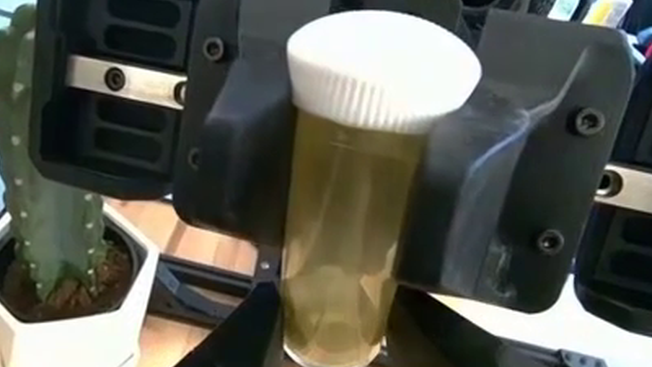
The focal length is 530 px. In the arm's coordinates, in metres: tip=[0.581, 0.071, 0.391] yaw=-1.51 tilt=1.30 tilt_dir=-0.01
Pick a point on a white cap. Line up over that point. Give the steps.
White cap: at (383, 72)
Where the gripper would land: (337, 302)
Error right in the image ≈ -0.010 m, after correcting for the viewing angle (in raw pixels, the point is right of the landing spot)
Error up in the image ≈ -0.007 m, after correcting for the viewing angle (in raw pixels, the point is above the landing spot)
Image right, in the arm's axes = (cos(yaw), sin(yaw)) = (cos(-1.51), sin(-1.51)) = (0.061, -0.998)
Image up, in the arm's axes = (-sin(yaw), cos(yaw)) = (0.998, 0.061)
Move = error right × image right + error up × image up = -0.010 × (0.061, -0.998) + (-0.007) × (0.998, 0.061) = (-0.008, 0.010) m
New position = tip + move = (0.581, 0.071) + (-0.008, 0.010) = (0.573, 0.081) m
Length of the move = √((-0.008)² + 0.010²) = 0.013 m
Lined up before moving (within 0.02 m)? 0.013 < 0.02, so yes
